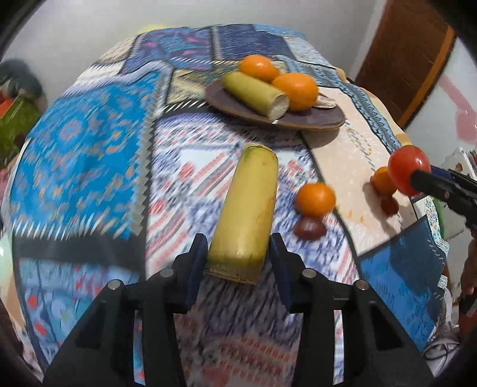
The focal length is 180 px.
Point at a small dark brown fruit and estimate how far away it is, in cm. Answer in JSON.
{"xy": [309, 229], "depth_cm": 13.4}
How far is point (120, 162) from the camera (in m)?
0.16
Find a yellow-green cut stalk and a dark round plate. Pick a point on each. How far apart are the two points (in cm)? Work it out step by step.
Yellow-green cut stalk: pixel (237, 251), depth ≈ 10.6 cm
Dark round plate: pixel (315, 118), depth ≈ 21.4 cm
Offset across the image ≈ 16.7 cm
Depth offset = 21.4 - 10.6 = 10.8 cm
Distance = sqrt(offset across the image^2 + depth offset^2) = sqrt(16.7^2 + 10.8^2) = 19.9 cm
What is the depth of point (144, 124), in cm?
18.4
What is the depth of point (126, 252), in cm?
11.1
